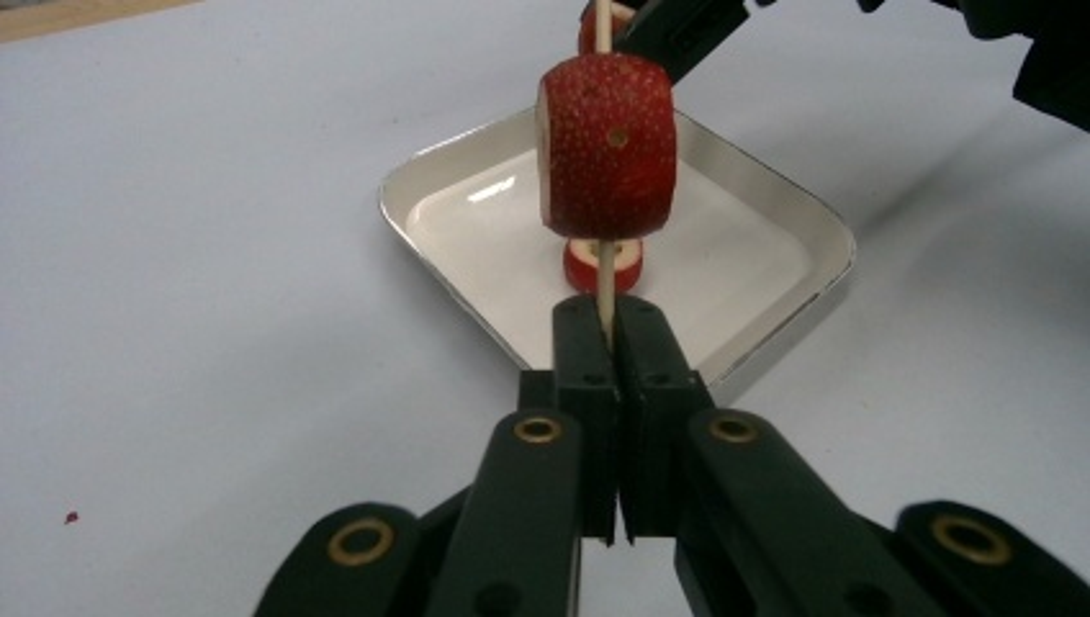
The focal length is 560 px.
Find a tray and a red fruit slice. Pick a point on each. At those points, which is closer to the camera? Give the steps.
Tray: pixel (751, 253), depth ≈ 23.4 cm
Red fruit slice: pixel (607, 134), depth ≈ 8.6 cm
Depths: 8.6 < 23.4
Answer: red fruit slice
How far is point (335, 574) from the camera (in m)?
0.05
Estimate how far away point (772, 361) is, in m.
0.20
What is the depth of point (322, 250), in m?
0.22
